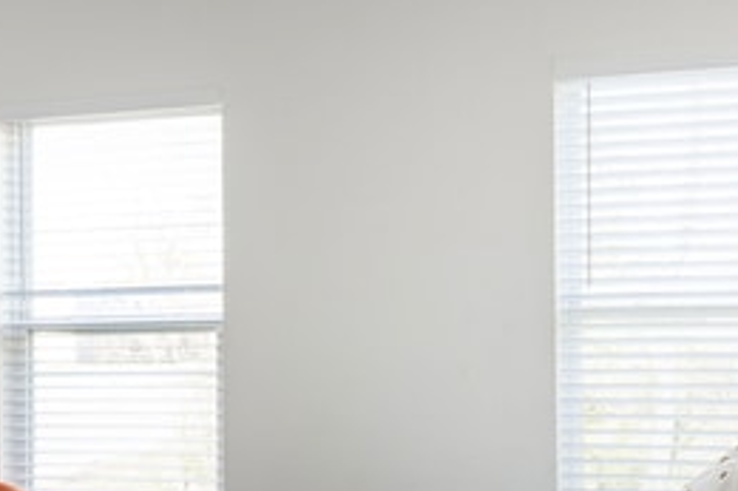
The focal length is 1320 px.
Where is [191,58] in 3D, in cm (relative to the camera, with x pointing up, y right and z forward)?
(67, -64, 492)

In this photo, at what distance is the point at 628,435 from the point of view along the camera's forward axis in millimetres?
4288

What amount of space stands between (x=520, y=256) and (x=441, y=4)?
91 cm

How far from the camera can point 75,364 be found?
504cm

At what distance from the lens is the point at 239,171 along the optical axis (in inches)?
190

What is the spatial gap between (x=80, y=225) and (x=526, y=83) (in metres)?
1.78

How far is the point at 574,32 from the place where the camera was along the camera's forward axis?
14.5 ft

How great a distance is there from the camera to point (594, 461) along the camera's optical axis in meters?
4.33

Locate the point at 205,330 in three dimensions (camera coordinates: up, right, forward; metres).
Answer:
(-0.31, -0.59, 4.84)

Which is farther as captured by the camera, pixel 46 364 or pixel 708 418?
pixel 46 364

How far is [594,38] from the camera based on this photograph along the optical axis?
14.5 feet

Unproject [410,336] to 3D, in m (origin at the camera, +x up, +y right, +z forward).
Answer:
(-0.32, 0.14, 4.57)

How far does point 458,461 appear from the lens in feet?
14.7

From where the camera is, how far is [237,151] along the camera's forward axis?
482 cm

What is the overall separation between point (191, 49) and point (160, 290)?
0.89 metres

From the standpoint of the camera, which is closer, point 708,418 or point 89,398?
point 708,418

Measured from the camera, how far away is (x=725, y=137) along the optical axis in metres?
4.25

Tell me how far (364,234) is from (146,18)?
3.89 feet

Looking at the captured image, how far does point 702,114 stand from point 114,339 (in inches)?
89.7

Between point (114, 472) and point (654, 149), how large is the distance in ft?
7.55
